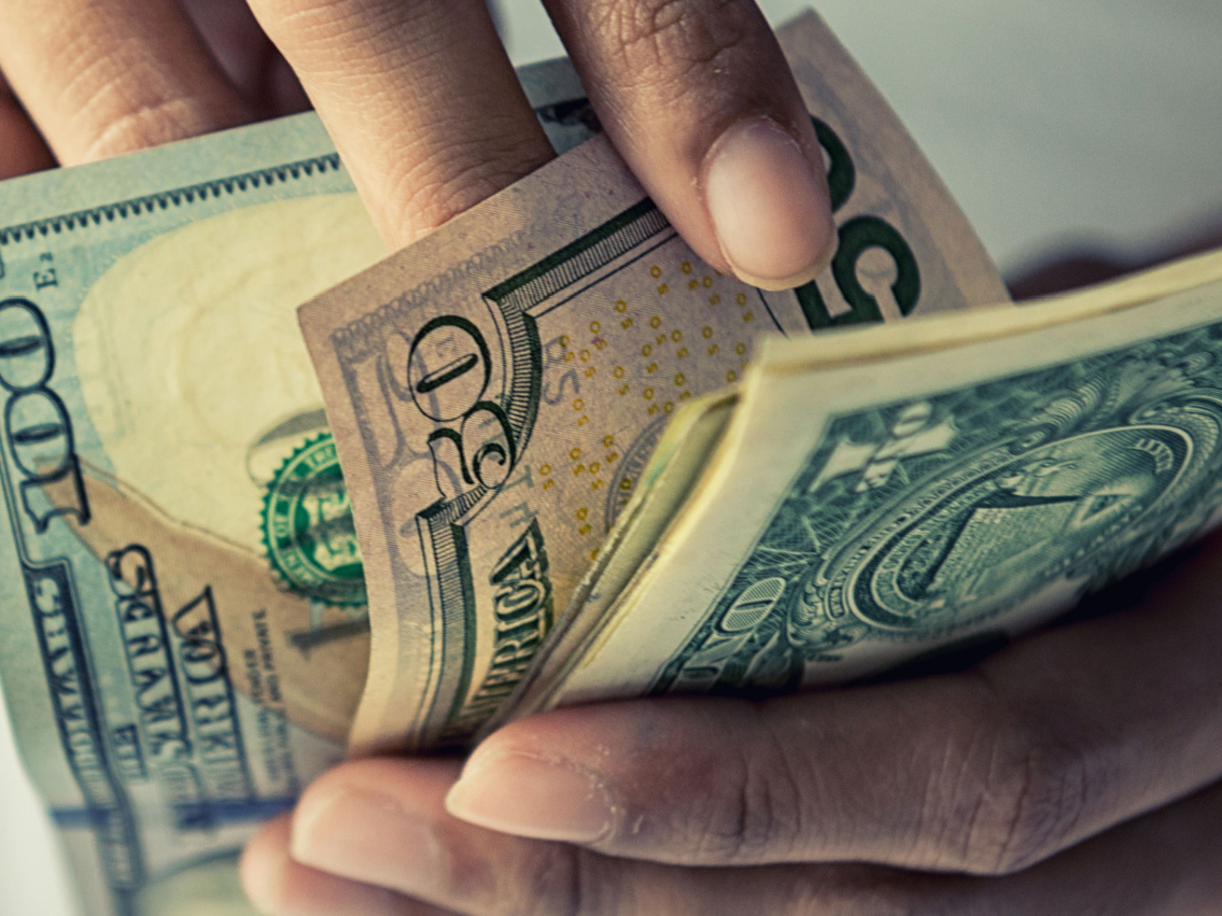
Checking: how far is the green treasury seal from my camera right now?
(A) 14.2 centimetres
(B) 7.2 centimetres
A
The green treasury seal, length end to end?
1.6 centimetres.
